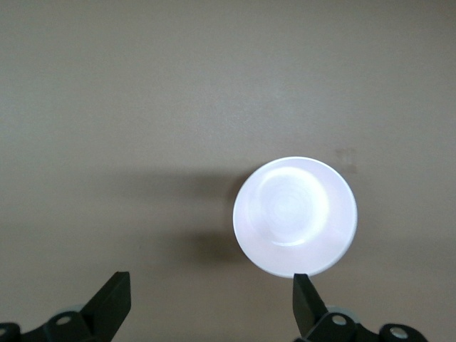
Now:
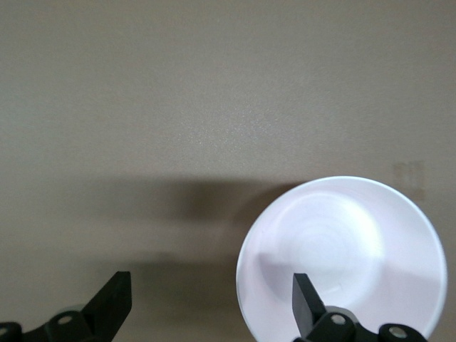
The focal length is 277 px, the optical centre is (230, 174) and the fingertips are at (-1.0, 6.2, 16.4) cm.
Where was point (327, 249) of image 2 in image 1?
[292, 205]
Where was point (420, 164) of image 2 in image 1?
[354, 149]
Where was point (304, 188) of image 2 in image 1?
[275, 164]
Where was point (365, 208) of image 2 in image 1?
[316, 178]
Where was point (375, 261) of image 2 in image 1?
[323, 213]
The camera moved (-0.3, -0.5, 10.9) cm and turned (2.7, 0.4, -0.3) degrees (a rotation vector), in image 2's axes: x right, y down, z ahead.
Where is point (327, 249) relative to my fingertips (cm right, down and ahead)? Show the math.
Same point in image 1: (292, 205)
Lens distortion: small
Corrected for the turn = (292, 205) rotated by (-2.7, -0.4, 0.3) degrees = (290, 219)
Shift in x = 290 - 327 = -37 px
Pixels from centre = 290 - 230 = 60 px
Depth = (focal length × move right - pixels from centre × move ahead) / shift = (277 × (-0.3) - 60 × 10.9) / (-37) = (-83.1 - 654) / (-37) = -737.1 / (-37) = 19.9 cm
Right of the camera = (x - centre x) × depth / focal length = (327 - 230) × 19.9 / 277 = 7.0 cm
Down from the camera = (y - centre y) × depth / focal length = (249 - 174) × 19.9 / 277 = 5.4 cm
Offset = (right, down, depth) - fingertips = (7.0, 5.4, 19.9) - (-1.0, 6.2, 16.4) = (8.0, -0.8, 3.5) cm
Would the fingertips close on that exact spot? no
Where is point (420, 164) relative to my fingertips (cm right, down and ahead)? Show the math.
Same point in image 1: (354, 149)
Lens distortion: small
Corrected for the turn = (354, 149) rotated by (-2.7, -0.4, 0.3) degrees = (351, 163)
Shift in x = 351 - 420 = -69 px
Pixels from centre = 351 - 230 = 121 px
Depth = (focal length × move right - pixels from centre × move ahead) / shift = (277 × (-0.3) - 121 × 10.9) / (-69) = (-83.1 - 1318.9) / (-69) = -1402 / (-69) = 20.3 cm
Right of the camera ≈ 14.1 cm
Down from the camera ≈ -0.7 cm
Offset = (right, down, depth) - fingertips = (14.1, -0.7, 20.3) - (-1.0, 6.2, 16.4) = (15.1, -6.9, 3.9) cm
Would the fingertips close on that exact spot? no
